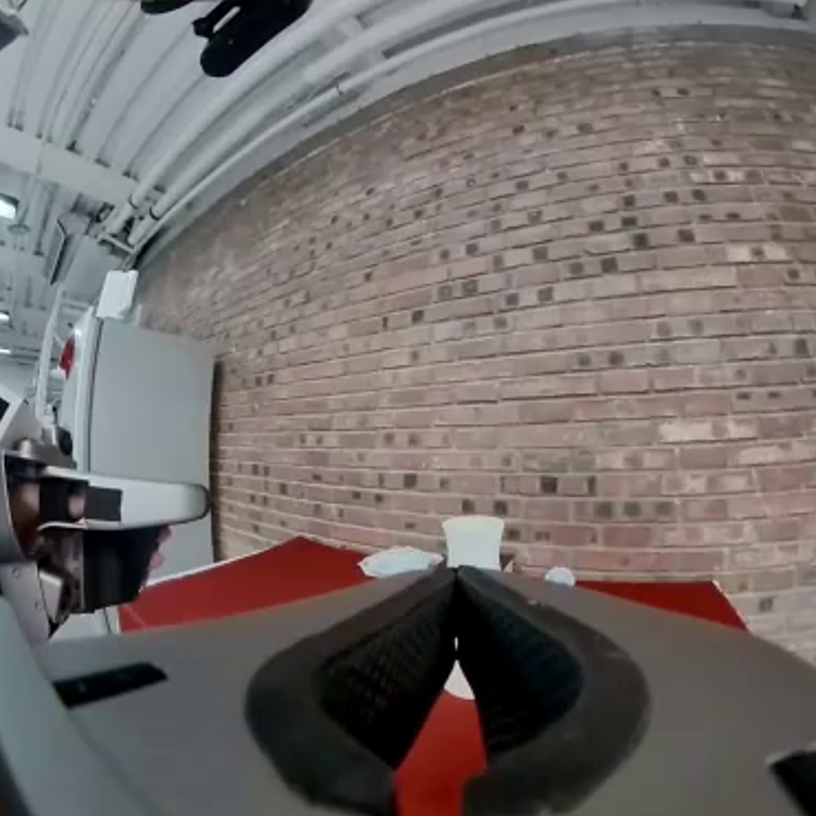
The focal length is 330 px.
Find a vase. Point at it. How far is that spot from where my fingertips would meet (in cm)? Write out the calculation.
Where the fingertips would meet: at (433, 567), depth ~ 10.7 cm
Vase: at (471, 546), depth ~ 39.3 cm
Ahead = object depth - fingertip depth = 39.3 - 10.7 = 28.6 cm
Right of the fingertips ~ 2.8 cm
Down from the fingertips ~ 11.4 cm
Straight-line distance = sqrt(ahead**2 + right**2 + down**2) = sqrt(28.6**2 + 2.8**2 + 11.4**2) = 30.9 cm
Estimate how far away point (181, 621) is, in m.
0.455
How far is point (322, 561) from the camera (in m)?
0.849
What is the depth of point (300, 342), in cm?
112.1
